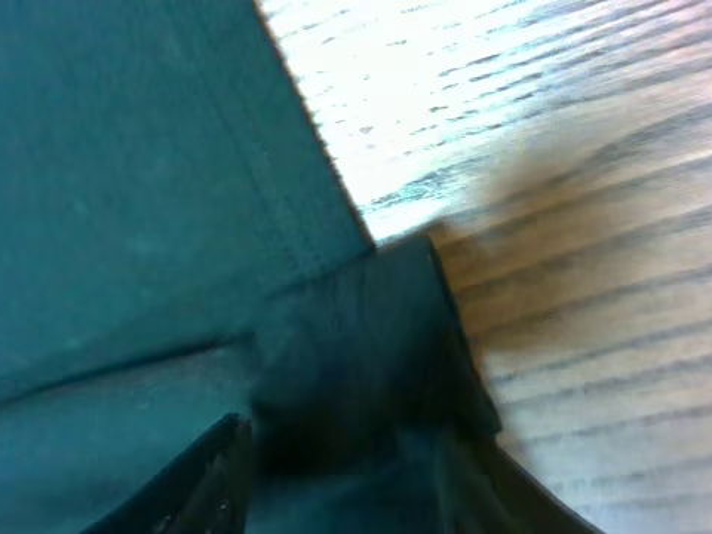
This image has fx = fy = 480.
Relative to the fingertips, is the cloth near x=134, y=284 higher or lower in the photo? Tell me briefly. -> The cloth near x=134, y=284 is higher in the photo.
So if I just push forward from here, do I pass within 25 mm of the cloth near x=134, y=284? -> nope
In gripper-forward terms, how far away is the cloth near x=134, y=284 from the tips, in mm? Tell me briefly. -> About 46 mm, forward only.
